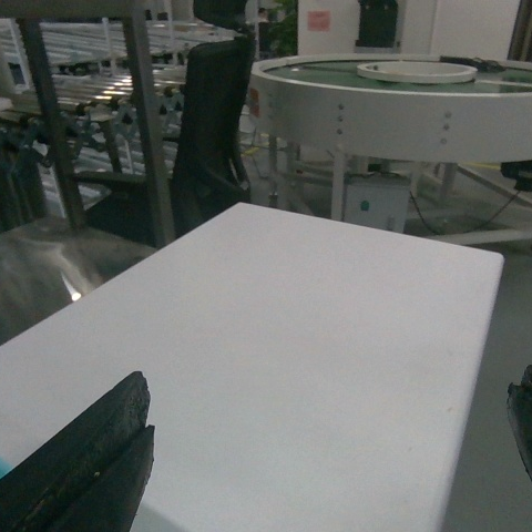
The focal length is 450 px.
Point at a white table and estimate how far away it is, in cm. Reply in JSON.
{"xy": [297, 331], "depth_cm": 53.6}
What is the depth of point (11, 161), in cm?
143.2
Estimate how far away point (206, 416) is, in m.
0.421
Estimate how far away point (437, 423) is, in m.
0.411
